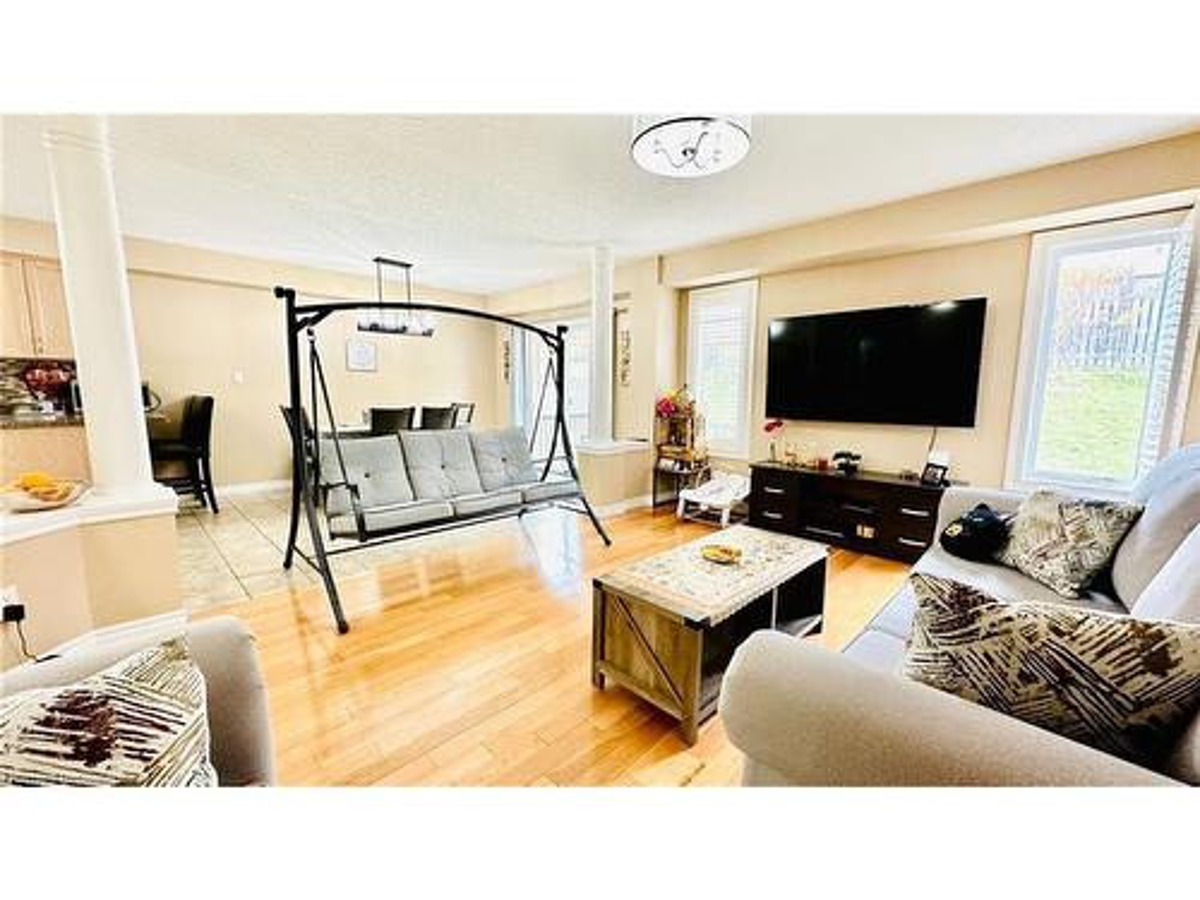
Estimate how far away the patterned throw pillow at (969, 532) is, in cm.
187.8
